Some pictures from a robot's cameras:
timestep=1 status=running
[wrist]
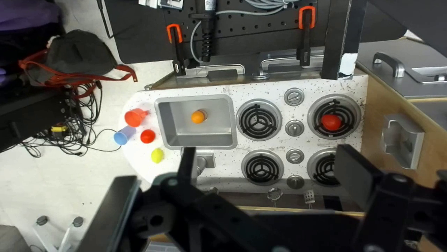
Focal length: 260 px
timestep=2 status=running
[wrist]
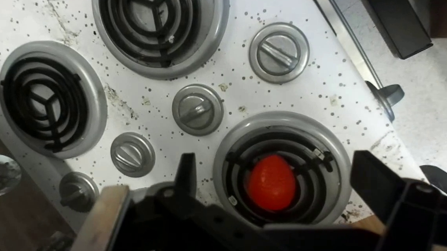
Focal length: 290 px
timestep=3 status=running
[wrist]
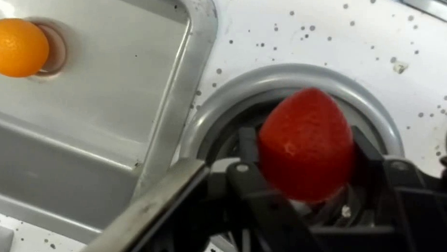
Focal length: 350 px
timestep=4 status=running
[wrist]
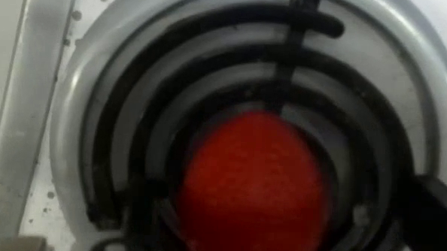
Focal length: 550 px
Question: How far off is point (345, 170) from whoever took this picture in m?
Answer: 0.17m.

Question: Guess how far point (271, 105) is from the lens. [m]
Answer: 0.17m.

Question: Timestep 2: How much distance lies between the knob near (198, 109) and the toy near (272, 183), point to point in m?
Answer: 0.10m.

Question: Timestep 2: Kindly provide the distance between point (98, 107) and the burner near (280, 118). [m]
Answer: 0.20m.

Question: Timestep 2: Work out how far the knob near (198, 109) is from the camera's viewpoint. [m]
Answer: 0.28m.

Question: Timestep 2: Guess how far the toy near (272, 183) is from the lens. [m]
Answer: 0.26m.

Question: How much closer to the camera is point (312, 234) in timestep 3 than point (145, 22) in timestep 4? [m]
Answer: 0.09m.

